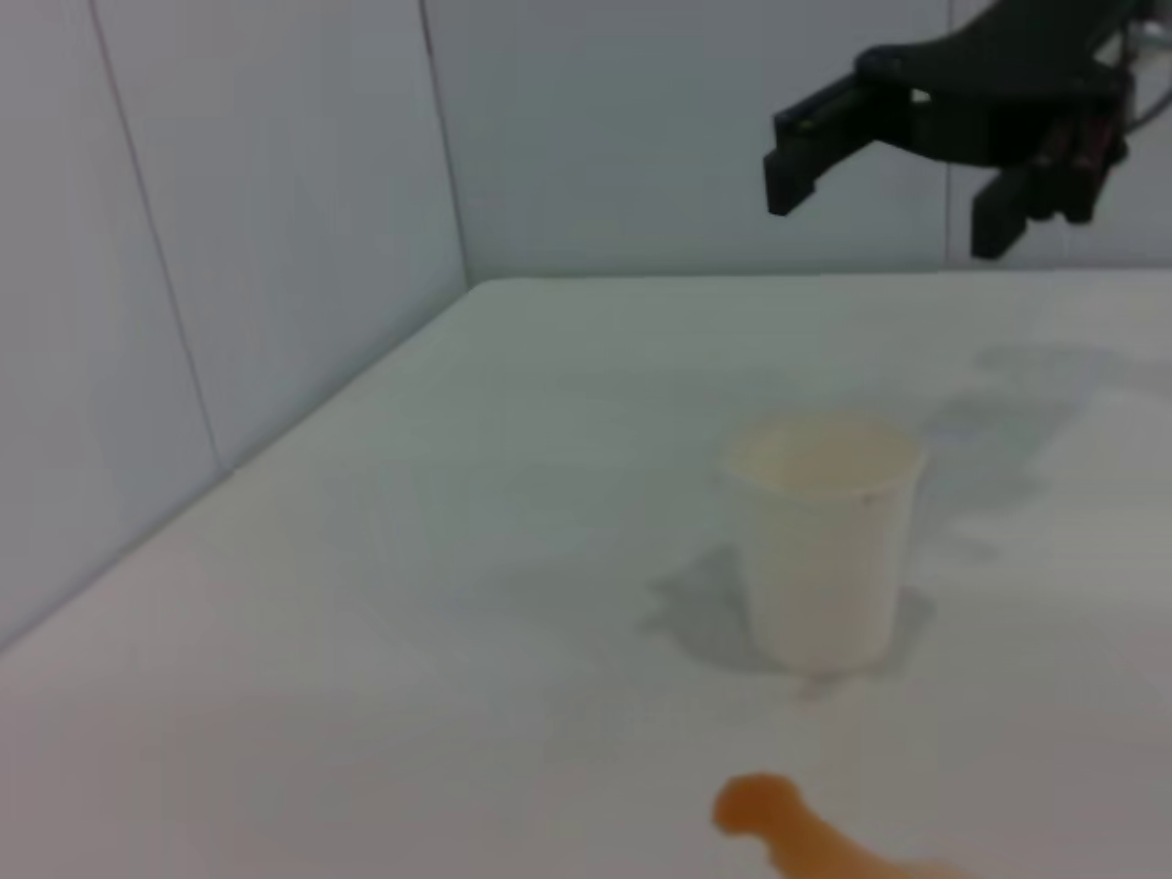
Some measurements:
Hey, how wide's the paper cup? -> Approximately 6.0 centimeters
Can you tell how far the paper cup is from the camera? -> Approximately 37.9 centimeters
Figure out the length of the paper cup. -> Approximately 9.7 centimeters
